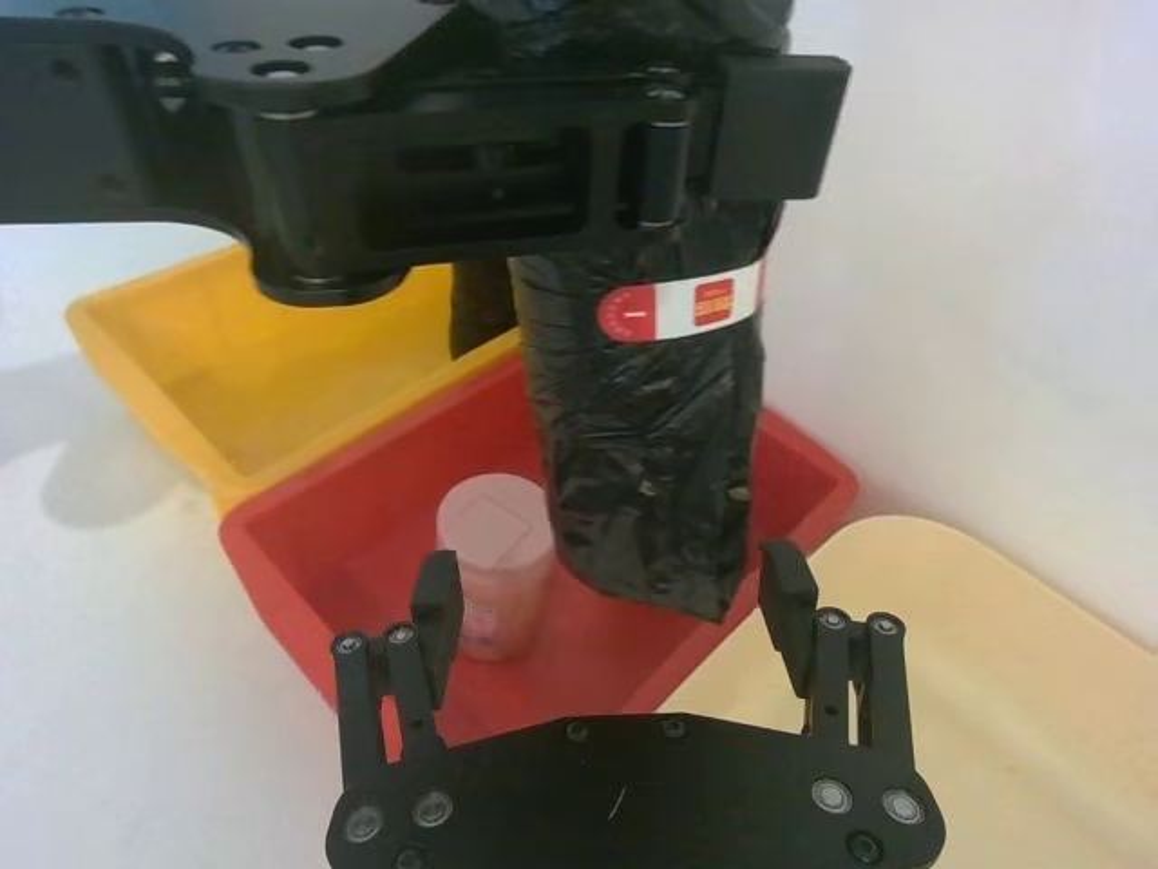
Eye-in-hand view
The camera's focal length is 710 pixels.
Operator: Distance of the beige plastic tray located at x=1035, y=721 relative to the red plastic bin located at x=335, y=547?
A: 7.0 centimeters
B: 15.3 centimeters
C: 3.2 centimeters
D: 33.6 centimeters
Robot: D
